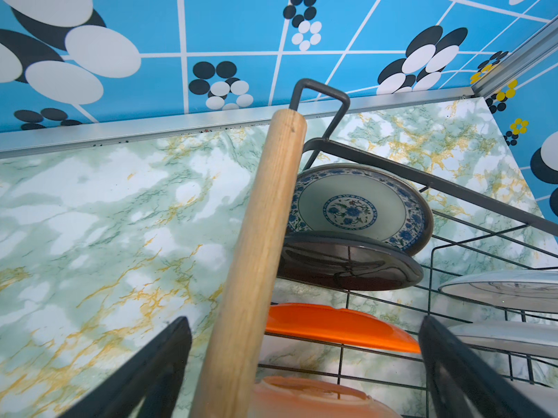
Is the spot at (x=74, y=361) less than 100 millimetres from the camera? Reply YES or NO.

NO.

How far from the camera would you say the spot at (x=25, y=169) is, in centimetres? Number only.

26.0

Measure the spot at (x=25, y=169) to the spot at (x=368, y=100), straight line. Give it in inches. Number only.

18.4

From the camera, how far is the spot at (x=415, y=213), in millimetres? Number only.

192

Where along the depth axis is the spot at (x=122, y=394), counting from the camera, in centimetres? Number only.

6.8

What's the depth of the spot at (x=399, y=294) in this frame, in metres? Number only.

0.311

